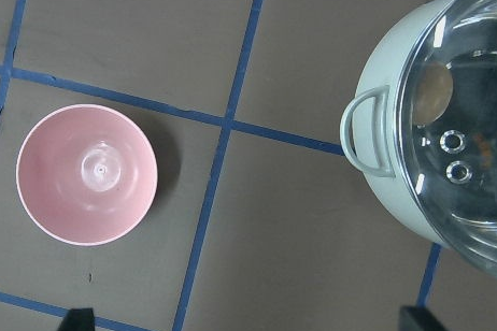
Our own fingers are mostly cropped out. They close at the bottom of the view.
In which lateral direction, left or right, does the pot located at (444, 119) sit relative to the gripper?
Answer: right
Going 22 cm along the direction the fingers point: short of the pot located at (444, 119) still? True or false?
Answer: true
